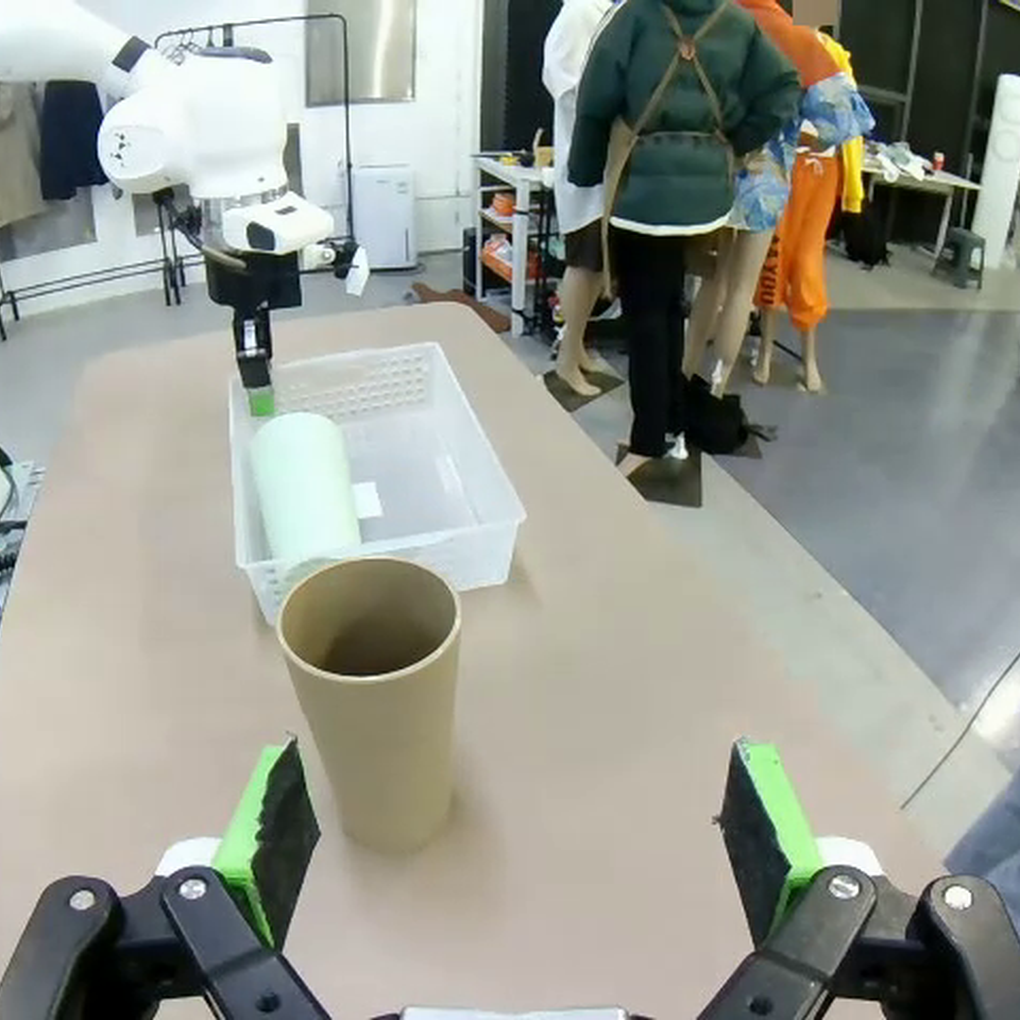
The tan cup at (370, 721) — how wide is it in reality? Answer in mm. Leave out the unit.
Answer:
73
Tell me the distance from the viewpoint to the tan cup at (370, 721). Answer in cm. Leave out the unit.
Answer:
33.7
